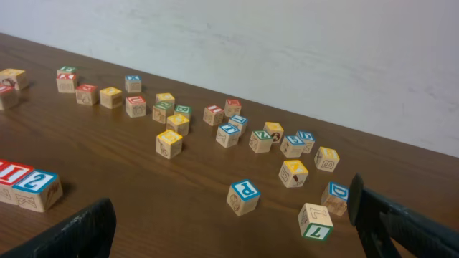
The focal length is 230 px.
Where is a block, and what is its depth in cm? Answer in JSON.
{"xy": [242, 197], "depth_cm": 28.5}
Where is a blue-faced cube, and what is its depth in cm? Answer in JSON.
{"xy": [37, 190], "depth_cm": 23.8}
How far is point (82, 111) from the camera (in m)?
0.427
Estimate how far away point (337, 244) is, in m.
0.291
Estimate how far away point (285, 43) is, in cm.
53.7
